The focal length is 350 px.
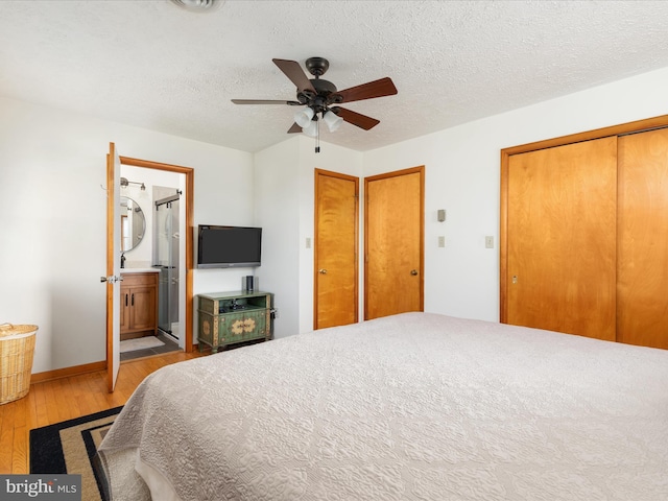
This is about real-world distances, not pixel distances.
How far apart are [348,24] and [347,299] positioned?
298 centimetres

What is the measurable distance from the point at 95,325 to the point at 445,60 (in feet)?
12.3

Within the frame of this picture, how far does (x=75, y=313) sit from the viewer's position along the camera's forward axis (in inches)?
127

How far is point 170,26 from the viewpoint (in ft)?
6.28

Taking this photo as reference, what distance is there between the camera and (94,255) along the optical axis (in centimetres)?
331

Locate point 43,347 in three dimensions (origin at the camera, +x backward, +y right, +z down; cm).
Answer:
(-305, -257, 85)

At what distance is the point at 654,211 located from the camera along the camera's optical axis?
94.6 inches

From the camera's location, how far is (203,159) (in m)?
4.01

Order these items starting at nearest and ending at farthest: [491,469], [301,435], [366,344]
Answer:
[491,469], [301,435], [366,344]

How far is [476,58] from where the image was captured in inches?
88.2

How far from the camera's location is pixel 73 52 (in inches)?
85.0

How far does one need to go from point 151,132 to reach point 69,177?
90cm

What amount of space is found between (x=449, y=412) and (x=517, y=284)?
96.3 inches

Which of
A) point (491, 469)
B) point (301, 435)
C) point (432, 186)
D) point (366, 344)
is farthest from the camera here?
point (432, 186)

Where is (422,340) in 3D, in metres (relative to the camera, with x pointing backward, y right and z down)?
(-1.77, 0.45, 0.46)

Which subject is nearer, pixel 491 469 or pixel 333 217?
pixel 491 469

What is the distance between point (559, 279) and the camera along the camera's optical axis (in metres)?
2.83

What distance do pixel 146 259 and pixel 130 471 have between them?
14.1ft

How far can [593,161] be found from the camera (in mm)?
2648

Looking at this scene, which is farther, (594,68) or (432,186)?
(432,186)

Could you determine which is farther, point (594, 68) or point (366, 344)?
point (594, 68)

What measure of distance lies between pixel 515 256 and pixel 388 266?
55.7 inches

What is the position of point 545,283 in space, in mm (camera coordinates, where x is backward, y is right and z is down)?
(-2904, 1778, 277)
